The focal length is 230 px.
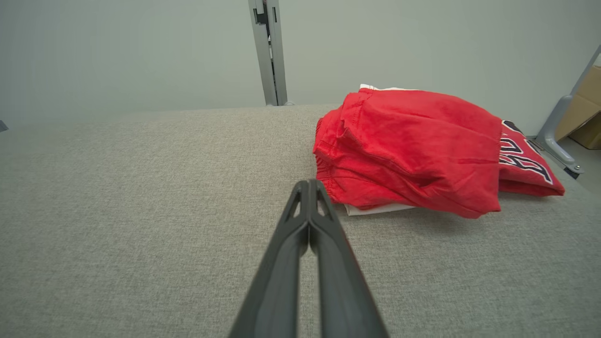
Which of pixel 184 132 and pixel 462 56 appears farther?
pixel 462 56

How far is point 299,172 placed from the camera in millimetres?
263

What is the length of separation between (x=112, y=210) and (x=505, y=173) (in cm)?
39.6

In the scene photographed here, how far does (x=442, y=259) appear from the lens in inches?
7.37

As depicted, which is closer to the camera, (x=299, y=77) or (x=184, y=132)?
(x=184, y=132)

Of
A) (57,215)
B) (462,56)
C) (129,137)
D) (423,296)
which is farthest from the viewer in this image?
(462,56)

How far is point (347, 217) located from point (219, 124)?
0.831ft

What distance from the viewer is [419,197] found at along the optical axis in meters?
0.185

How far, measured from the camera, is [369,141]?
192 mm

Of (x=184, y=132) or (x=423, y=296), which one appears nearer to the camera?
(x=423, y=296)

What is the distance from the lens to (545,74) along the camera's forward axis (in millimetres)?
656

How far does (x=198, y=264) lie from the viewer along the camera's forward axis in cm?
18.7

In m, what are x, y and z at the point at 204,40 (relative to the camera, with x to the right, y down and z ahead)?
(-0.253, -0.335, 0.605)

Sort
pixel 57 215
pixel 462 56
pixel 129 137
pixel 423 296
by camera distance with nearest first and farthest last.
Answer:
pixel 423 296, pixel 57 215, pixel 129 137, pixel 462 56

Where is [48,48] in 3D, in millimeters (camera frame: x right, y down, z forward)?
(-685, -324, 585)

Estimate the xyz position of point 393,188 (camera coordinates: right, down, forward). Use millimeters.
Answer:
(77, 17, 191)

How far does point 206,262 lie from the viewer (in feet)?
0.618

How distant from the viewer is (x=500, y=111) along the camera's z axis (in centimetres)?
73.6

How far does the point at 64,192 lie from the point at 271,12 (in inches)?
22.13

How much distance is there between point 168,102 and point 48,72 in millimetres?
338

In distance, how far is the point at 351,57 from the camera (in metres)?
0.648

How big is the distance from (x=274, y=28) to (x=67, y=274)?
62.7 centimetres

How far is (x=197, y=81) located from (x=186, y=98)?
6.8 centimetres
